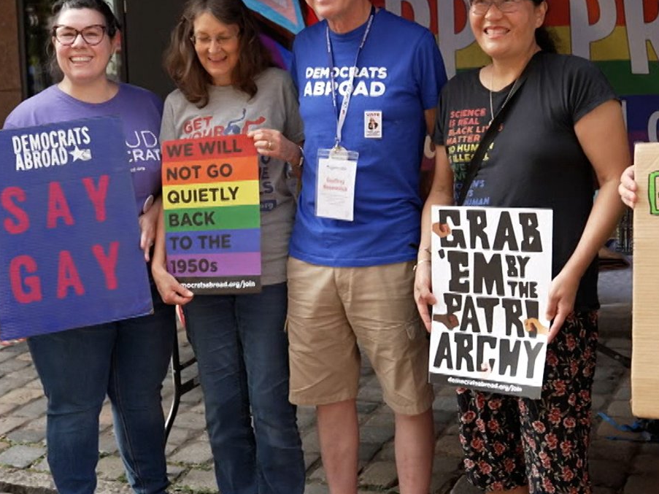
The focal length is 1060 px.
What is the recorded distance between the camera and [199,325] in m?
3.46

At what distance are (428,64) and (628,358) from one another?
7.04 feet

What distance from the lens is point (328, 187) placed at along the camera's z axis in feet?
10.3

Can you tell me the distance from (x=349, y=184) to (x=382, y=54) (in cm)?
40

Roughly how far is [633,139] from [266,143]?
86.4 inches

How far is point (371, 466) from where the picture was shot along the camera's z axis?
14.2ft

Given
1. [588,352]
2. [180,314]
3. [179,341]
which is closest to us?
[588,352]

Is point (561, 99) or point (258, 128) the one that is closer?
point (561, 99)

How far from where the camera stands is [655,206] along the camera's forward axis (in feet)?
7.68

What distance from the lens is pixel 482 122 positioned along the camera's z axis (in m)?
2.91

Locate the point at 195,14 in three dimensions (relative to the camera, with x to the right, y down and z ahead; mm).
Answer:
(-412, -719, 3281)

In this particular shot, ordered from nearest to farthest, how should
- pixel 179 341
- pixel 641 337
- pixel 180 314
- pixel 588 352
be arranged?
1. pixel 641 337
2. pixel 588 352
3. pixel 180 314
4. pixel 179 341

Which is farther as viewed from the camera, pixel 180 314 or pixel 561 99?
pixel 180 314

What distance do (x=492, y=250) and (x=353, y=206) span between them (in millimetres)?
473

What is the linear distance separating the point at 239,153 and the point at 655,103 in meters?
2.27

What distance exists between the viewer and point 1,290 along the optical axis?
3.33m

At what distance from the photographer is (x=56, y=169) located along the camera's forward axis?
10.8 ft

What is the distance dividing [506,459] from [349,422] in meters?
0.58

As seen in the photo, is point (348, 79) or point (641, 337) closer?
point (641, 337)

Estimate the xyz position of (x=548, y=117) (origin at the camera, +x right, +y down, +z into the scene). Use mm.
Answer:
(583, -345, 2785)

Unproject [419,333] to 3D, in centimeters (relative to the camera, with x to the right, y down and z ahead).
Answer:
(27, 26, 319)

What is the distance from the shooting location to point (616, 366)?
5.25 m

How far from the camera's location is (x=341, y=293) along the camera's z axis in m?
3.20
